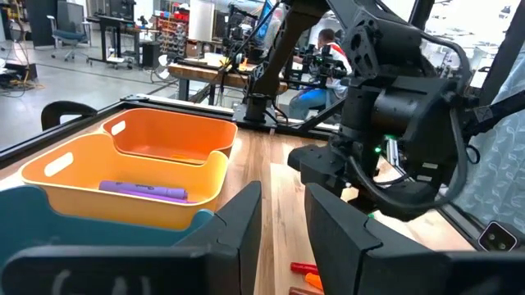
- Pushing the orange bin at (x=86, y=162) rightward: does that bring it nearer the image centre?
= yes
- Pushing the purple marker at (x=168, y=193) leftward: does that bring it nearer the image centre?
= no
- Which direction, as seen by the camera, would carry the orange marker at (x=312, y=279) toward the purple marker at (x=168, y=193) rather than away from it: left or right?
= left
